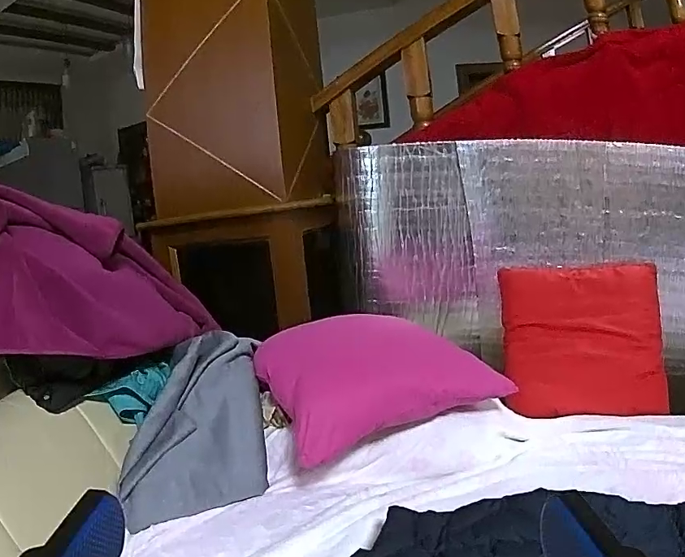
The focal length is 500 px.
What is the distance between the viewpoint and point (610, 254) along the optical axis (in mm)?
1103

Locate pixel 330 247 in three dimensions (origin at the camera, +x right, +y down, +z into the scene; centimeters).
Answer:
(-3.1, -8.0, 130.1)

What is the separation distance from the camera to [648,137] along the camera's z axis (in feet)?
3.350

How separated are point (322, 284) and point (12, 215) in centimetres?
75.0

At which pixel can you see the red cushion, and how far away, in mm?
(582, 339), 1023 mm

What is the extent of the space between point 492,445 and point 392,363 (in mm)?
232

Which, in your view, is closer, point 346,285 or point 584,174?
point 584,174

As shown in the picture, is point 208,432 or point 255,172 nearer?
point 208,432

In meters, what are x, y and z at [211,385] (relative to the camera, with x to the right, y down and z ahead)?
(-0.239, 0.191, 0.879)

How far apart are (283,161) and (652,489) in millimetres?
981

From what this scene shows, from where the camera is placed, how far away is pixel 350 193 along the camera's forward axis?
126.0 cm

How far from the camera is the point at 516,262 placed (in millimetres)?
1185

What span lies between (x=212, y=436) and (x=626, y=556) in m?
0.808

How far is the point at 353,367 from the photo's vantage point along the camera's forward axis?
2.668 feet

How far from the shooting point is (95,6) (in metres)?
3.227

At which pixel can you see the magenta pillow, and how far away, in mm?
(370, 380), 793 mm

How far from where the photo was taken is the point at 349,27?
419.3cm

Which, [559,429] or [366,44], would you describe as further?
[366,44]

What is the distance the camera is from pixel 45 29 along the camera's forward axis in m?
3.304
